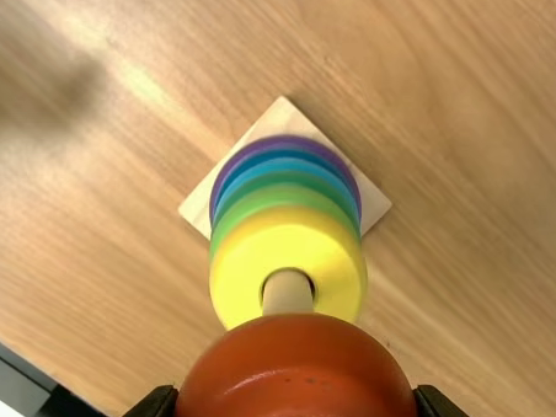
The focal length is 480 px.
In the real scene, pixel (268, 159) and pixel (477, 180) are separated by 137 mm, point to point.
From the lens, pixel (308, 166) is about 199 mm away.
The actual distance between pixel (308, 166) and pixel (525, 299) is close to 187 mm.
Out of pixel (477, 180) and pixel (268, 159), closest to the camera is pixel (268, 159).
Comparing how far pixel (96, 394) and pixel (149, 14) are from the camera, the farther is pixel (96, 394).
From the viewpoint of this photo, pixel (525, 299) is 292 mm away.
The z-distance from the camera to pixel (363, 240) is 284 mm.
